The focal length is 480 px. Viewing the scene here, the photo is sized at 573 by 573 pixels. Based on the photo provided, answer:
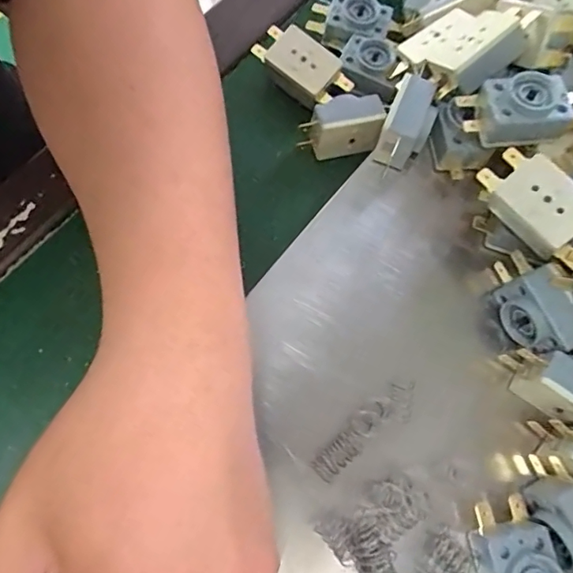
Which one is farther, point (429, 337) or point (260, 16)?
point (260, 16)

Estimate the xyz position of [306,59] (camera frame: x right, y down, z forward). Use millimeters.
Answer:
(11, -127, 269)

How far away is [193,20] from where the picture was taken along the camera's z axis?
23.4 centimetres

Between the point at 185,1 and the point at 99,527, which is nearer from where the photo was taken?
the point at 99,527

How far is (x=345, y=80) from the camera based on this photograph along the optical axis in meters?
0.273

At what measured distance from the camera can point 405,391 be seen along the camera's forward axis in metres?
0.213

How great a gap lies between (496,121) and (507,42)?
0.168 feet

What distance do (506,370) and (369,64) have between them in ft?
0.611

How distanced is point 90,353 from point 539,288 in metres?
0.207

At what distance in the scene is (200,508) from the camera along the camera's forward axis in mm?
136

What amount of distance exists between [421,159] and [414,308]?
81mm

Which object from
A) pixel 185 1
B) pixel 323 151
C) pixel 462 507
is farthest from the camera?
pixel 323 151

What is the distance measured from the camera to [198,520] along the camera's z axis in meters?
0.134

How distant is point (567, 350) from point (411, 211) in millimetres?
97

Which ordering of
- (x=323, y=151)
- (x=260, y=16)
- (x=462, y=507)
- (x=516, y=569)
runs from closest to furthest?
(x=516, y=569), (x=462, y=507), (x=323, y=151), (x=260, y=16)

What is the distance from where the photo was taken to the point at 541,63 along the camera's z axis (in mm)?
239

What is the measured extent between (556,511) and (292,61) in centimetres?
25.1

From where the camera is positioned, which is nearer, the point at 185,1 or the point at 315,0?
the point at 185,1

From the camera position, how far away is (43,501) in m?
0.135

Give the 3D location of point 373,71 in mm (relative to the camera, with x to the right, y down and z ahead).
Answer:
(50, -123, 275)

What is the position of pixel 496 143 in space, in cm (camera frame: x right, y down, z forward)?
(9.8, -6.7, 22.4)

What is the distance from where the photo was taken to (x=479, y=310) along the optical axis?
0.770ft

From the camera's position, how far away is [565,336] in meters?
0.205
